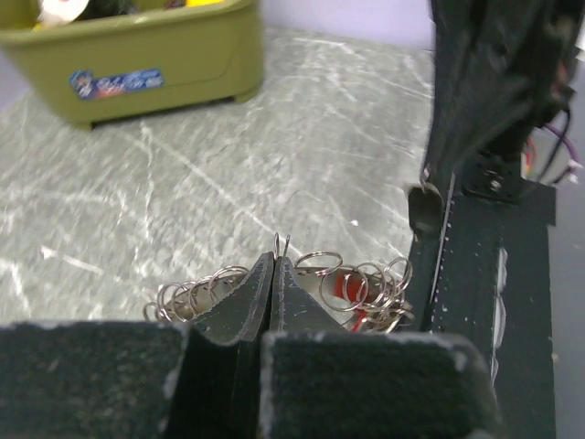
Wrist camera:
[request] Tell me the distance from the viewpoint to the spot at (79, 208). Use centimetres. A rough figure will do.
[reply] ~48 cm
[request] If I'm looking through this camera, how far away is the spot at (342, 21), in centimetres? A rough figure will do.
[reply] ~73 cm
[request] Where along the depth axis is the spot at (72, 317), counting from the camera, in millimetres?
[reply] ~393 mm
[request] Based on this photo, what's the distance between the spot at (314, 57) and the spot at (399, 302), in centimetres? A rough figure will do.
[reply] ~49 cm
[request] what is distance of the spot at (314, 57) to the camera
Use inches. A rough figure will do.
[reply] ~26 in
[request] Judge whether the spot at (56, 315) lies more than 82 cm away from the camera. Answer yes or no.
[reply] no
